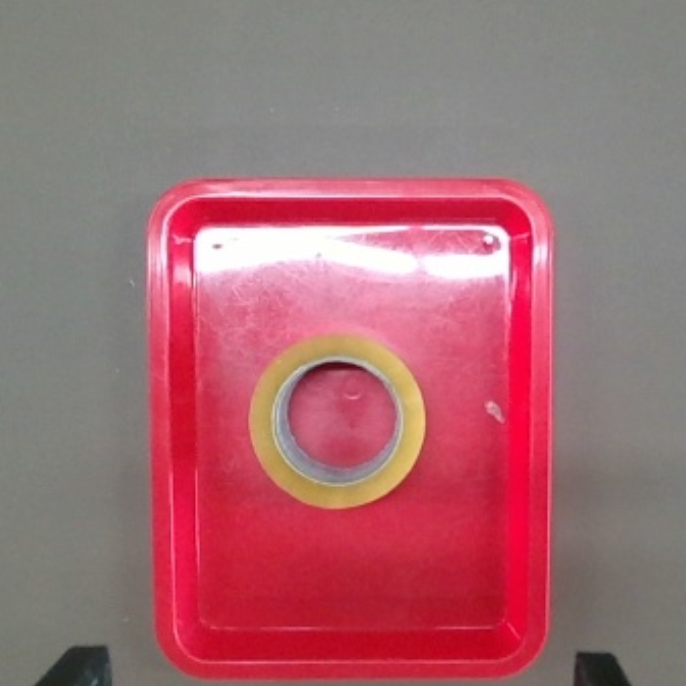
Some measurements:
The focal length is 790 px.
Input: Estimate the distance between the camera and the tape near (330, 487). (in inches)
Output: 19.8
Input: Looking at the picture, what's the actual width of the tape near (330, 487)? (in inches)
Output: 4.4
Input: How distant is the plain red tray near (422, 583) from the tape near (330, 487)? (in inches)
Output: 4.3
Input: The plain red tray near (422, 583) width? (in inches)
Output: 10.3
